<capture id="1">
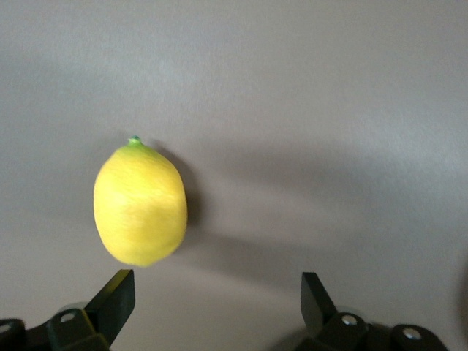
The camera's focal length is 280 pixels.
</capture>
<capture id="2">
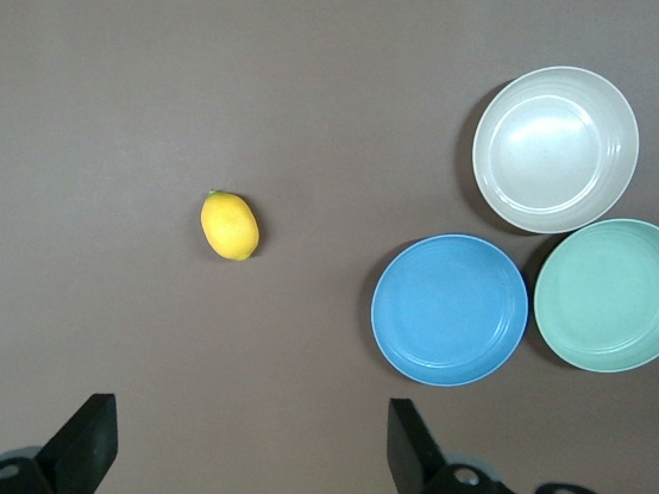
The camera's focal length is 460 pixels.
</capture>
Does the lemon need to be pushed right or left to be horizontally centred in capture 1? right
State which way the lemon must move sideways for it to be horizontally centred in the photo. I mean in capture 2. right
